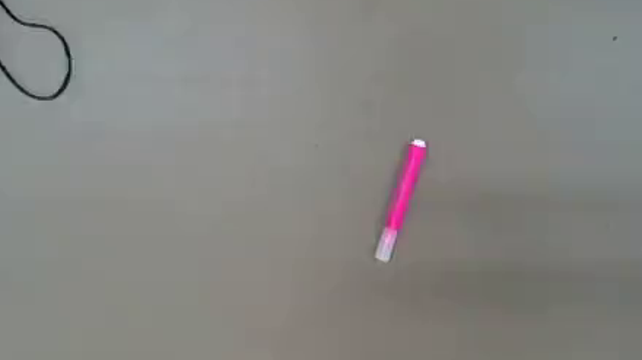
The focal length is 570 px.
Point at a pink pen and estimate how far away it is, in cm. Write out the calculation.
Location: (418, 149)
Opposite edges: (381, 261), (420, 140)
Size in pixels = sqrt((420 - 381)**2 + (261 - 140)**2) = 127 px
Actual size ~ 13.3 cm
Depth = focal length * actual size / size in pixels = 570 * 13.3 / 127 = 59.7 cm
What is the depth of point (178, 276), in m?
0.624
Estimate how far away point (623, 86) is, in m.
0.575
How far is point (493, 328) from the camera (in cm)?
62.2
